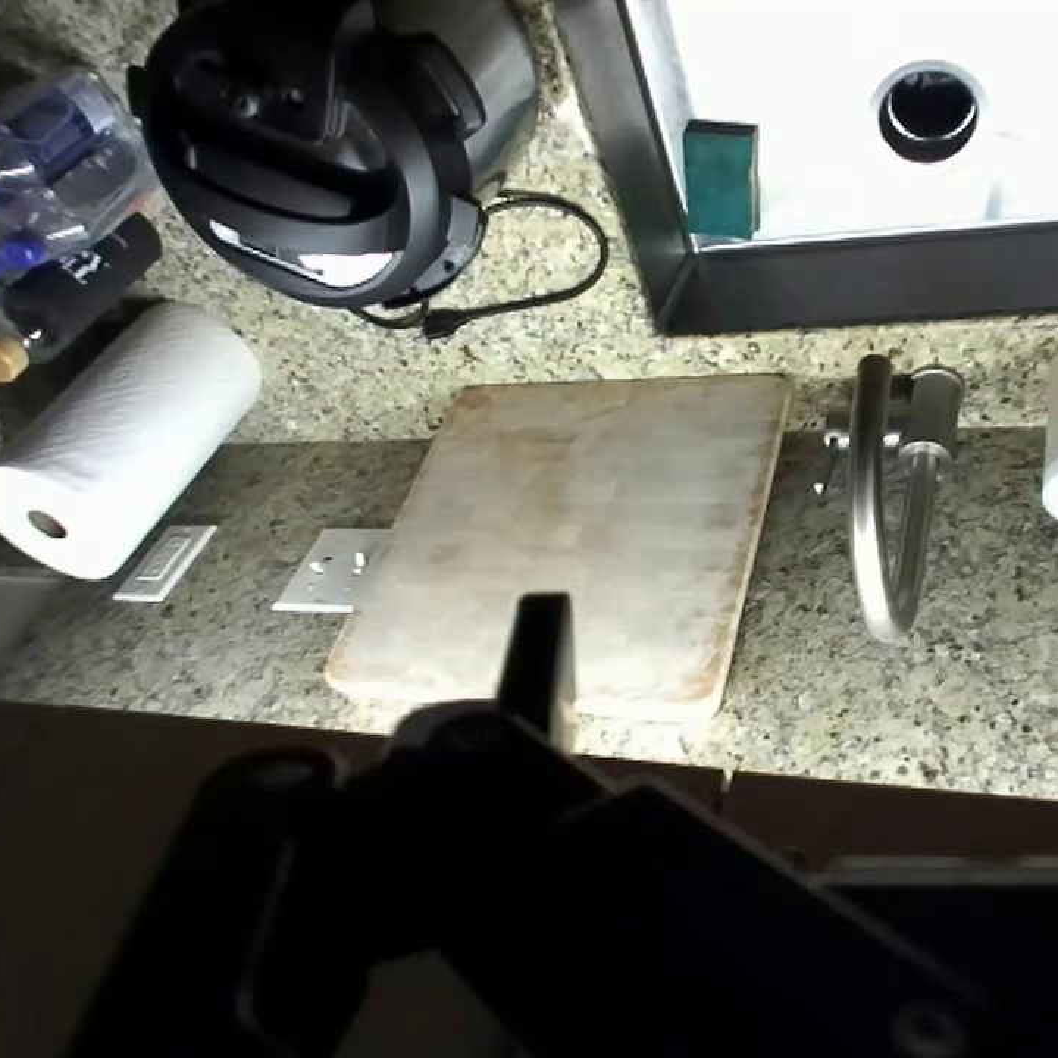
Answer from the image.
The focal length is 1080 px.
> If you scanned the image starting at its right edge, which would you reach last, the paper towel roll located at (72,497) or the faucet?
the paper towel roll
> If a person has spotted the paper towel roll, is looking rightward in the picture the right advice for finding the faucet?
yes
